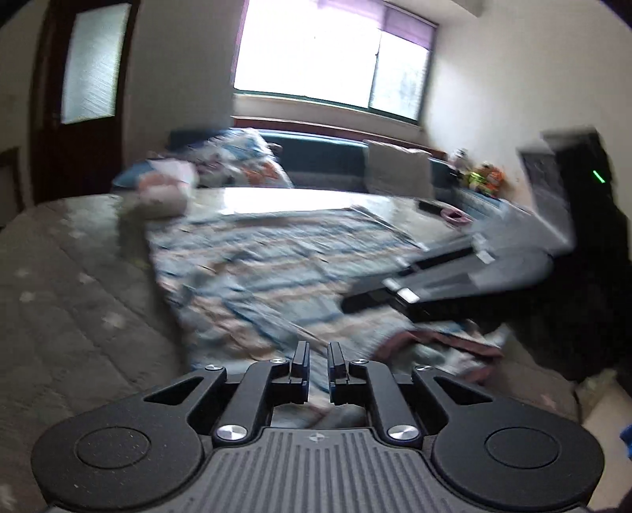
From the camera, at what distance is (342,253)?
16.60 inches

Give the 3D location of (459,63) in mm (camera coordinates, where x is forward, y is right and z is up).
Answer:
(2106, 1419, 2138)

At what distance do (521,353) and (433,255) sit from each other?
0.213 m

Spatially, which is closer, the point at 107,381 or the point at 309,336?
the point at 107,381

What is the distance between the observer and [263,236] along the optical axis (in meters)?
0.428

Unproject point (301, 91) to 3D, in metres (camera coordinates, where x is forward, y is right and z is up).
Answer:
(2.405, -0.158, 1.768)

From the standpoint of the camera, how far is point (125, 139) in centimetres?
151.2

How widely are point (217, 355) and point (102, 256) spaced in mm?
247

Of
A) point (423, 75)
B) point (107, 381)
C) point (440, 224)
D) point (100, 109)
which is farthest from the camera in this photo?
point (423, 75)

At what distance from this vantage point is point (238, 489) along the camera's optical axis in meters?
0.040

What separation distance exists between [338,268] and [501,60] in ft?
9.088

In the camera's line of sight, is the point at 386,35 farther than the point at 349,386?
Yes

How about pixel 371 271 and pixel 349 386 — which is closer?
pixel 349 386

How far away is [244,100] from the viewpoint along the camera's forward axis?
215.4cm

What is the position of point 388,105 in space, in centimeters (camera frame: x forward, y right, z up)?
(270.2, 75.0, 184.0)

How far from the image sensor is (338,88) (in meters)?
2.484

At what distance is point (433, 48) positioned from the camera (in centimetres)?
235.6

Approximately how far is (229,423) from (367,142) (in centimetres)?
221.9

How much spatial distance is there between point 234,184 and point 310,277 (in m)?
1.271

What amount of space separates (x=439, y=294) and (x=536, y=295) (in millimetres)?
58

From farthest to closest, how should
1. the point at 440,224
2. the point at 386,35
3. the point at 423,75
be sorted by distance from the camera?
the point at 423,75
the point at 386,35
the point at 440,224

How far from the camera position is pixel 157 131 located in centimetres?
157.8

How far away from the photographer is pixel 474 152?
2.249 meters
